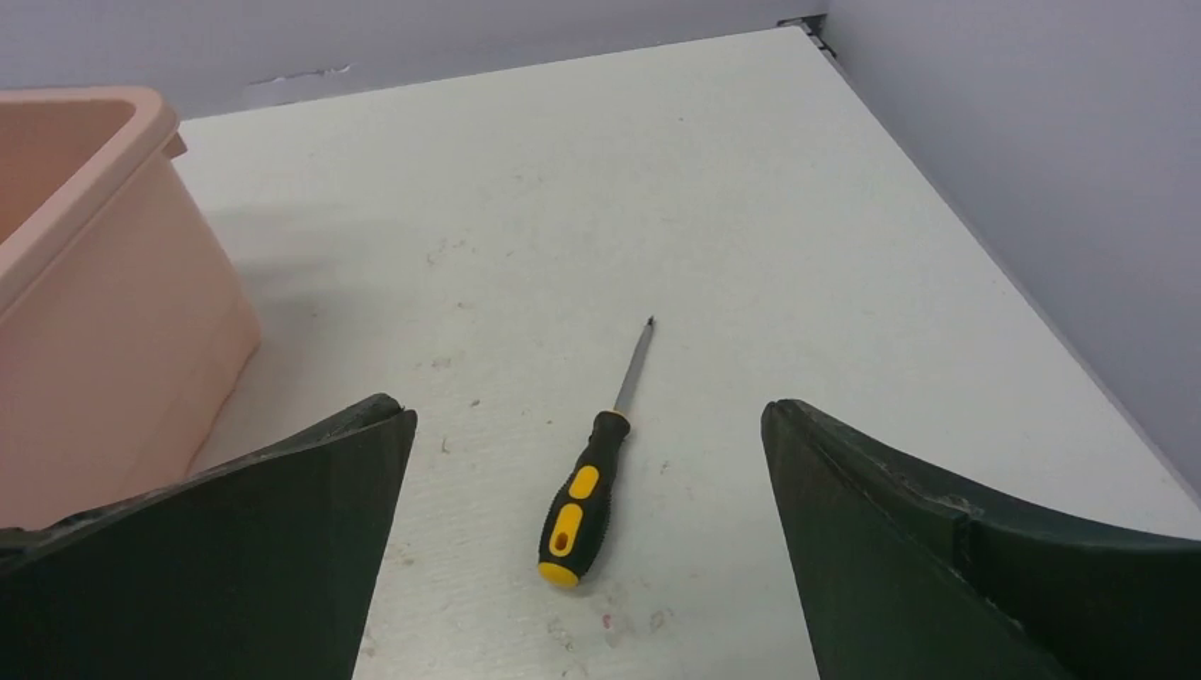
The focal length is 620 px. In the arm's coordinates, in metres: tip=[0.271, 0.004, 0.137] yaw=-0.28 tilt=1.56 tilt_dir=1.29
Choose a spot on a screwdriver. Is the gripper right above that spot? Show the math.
Screwdriver: pixel (582, 496)
Where the gripper would land: (617, 594)
Offset right in the picture ~ -0.013 m
Offset up in the picture ~ 0.034 m
Picture right, in the arm's axes = (cos(yaw), sin(yaw)) = (cos(-0.28), sin(-0.28)) = (0.961, -0.276)
Picture up, in the arm's axes = (-sin(yaw), cos(yaw)) = (0.276, 0.961)
Move = offset right * picture right + offset up * picture up = -0.013 * (0.961, -0.276) + 0.034 * (0.276, 0.961) = (-0.003, 0.036) m
Goal = tip + move = (0.271, 0.004) + (-0.003, 0.036) = (0.268, 0.040) m
Distance to move = sqrt((-0.003)**2 + 0.036**2) = 0.036 m
Lined up (within 0.02 m)? 0.036 >= 0.02, so no
